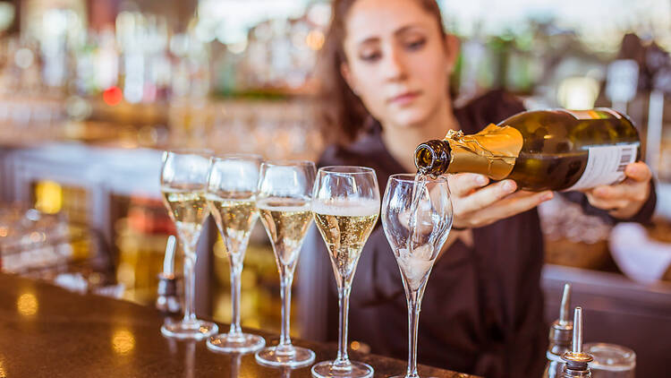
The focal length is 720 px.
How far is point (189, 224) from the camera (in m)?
1.082
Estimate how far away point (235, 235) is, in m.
1.019
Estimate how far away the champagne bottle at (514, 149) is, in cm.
112.1
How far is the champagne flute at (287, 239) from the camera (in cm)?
95.8
